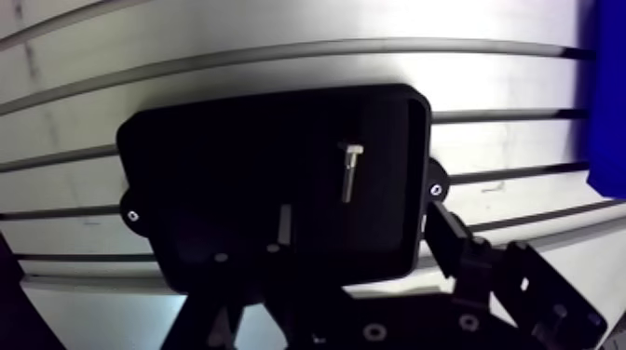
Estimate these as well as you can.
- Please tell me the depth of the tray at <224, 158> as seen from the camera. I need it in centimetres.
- 22.4 cm
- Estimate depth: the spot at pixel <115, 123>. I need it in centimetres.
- 22.2 cm
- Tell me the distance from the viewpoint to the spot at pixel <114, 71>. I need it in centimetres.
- 20.3 cm
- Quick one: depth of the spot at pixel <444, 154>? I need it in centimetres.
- 24.0 cm
